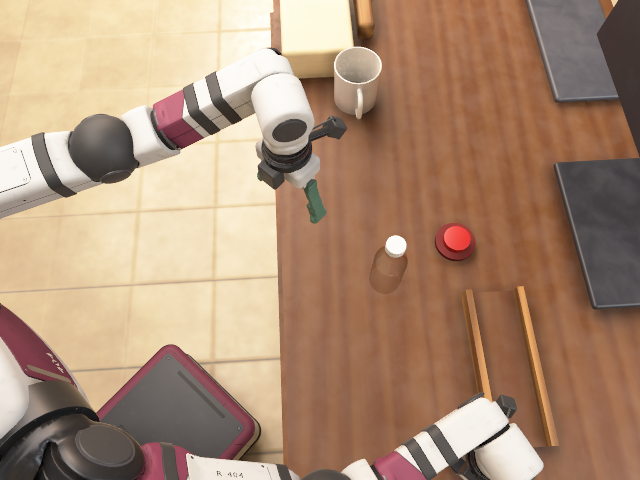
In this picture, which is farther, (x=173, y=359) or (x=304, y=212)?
(x=173, y=359)

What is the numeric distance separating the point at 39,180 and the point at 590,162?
102.3cm

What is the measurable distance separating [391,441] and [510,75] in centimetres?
86.3

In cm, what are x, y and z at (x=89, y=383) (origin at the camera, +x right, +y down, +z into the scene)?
(-78.4, 48.8, 178.1)

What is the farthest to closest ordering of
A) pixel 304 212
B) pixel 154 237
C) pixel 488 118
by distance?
pixel 154 237 > pixel 488 118 > pixel 304 212

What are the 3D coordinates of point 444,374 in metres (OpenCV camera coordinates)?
(0.227, 0.246, 0.957)

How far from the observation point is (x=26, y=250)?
197.4 centimetres

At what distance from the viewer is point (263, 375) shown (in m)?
1.790

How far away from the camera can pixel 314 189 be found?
771 mm

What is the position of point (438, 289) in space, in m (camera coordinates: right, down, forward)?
(0.231, 0.096, 1.021)

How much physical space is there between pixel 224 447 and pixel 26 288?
3.290 feet

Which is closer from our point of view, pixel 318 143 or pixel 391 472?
pixel 391 472

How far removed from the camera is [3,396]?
1.675 ft

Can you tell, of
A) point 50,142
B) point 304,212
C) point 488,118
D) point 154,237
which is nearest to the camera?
point 50,142

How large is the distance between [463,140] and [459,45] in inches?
10.70

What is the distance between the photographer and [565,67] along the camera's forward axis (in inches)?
47.73

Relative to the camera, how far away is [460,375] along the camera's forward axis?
956mm

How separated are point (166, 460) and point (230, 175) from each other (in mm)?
1627

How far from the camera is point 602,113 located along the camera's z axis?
118.3 cm

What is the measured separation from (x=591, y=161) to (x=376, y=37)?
570 mm

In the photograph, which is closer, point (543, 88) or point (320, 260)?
point (320, 260)

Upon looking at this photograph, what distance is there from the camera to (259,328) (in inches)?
72.99

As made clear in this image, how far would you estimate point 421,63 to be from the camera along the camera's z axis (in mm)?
1241
